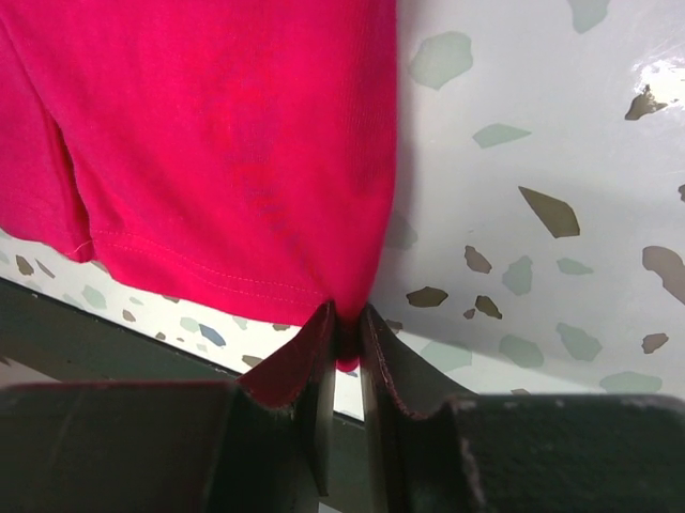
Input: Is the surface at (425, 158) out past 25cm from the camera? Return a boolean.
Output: false
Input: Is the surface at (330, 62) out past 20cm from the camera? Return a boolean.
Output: false
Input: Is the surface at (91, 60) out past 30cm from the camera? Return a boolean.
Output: false
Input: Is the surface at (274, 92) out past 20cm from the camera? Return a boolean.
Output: false
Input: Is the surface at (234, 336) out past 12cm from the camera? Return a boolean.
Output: true
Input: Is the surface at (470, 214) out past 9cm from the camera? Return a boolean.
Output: true
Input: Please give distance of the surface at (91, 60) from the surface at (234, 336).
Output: 12.1cm
